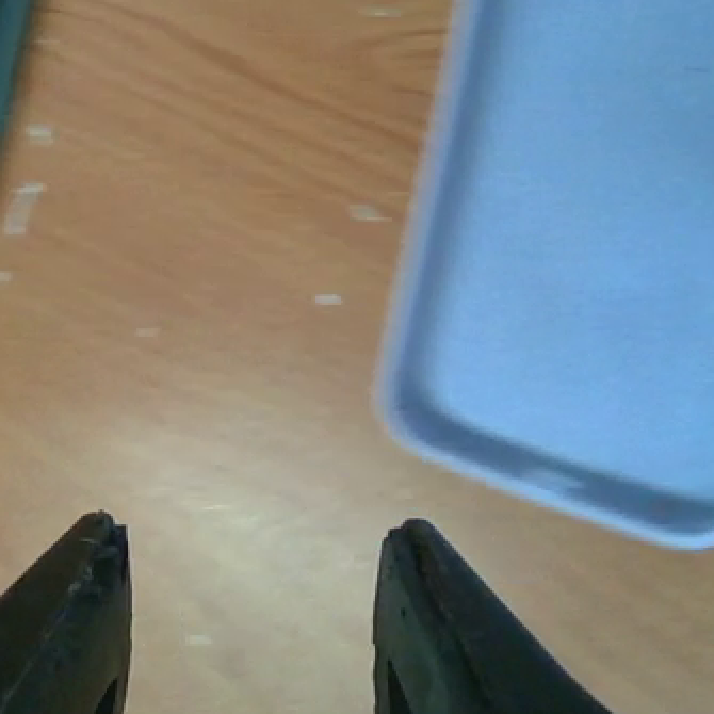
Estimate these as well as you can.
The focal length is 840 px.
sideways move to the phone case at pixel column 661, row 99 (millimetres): 79 to the right
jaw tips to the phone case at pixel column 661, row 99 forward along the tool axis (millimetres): 92
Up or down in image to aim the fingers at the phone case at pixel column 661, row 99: up
